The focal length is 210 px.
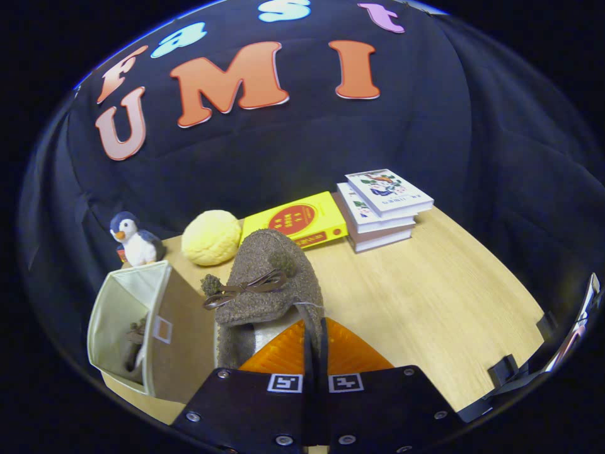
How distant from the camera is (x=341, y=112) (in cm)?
55.9

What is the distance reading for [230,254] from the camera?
1.575 ft

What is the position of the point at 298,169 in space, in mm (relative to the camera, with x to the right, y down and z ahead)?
(-16, -217, 664)

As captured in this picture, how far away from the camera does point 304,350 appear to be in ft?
0.302

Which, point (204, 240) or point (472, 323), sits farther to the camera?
point (204, 240)

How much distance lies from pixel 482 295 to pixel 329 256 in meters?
0.365

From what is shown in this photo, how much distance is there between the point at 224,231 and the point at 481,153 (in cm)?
97.5

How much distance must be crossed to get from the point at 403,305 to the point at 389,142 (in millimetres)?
619

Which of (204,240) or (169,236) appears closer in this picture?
(204,240)

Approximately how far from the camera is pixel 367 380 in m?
0.056

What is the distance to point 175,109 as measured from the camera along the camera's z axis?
461 mm

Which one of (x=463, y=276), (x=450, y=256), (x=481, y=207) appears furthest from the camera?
(x=481, y=207)

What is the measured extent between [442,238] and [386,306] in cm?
27.7

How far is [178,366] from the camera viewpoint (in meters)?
0.173

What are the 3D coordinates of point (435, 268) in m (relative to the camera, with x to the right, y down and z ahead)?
(0.286, 0.101, 0.373)

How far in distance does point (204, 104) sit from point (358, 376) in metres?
0.729

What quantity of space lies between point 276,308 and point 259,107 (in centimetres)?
62.3

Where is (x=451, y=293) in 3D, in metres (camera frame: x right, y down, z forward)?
(0.289, 0.147, 0.307)

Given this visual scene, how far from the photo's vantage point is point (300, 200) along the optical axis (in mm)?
577

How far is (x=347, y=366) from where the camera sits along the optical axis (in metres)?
0.075

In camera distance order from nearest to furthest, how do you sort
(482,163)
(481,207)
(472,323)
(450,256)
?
(472,323), (450,256), (482,163), (481,207)

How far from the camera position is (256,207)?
731mm
